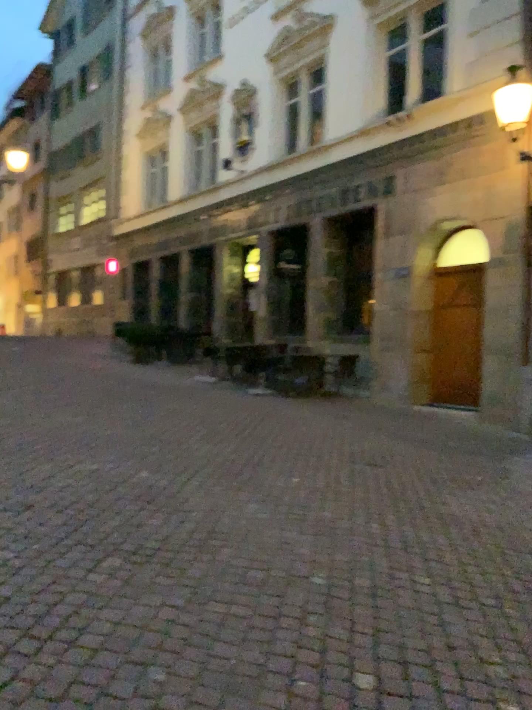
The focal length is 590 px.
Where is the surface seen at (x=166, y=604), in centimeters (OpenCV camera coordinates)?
(-45, 116, 269)

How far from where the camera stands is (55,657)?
2236 mm

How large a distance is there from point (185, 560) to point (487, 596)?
1605 millimetres

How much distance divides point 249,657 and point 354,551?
1.33 m

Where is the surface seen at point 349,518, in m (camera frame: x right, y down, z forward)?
(0.59, 1.19, 4.15)

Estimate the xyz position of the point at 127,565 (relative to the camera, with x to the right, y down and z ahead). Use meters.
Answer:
(-0.70, 1.12, 3.04)

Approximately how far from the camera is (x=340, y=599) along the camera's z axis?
293 centimetres

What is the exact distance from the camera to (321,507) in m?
4.33

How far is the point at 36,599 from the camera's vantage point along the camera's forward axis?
2629 mm

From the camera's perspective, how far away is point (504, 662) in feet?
8.25

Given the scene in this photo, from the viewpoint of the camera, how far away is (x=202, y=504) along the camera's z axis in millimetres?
4121

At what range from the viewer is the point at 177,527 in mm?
3646

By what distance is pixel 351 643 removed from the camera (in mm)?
2547

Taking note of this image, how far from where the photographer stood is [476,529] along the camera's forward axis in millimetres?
4156

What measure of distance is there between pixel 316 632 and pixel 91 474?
98.1 inches
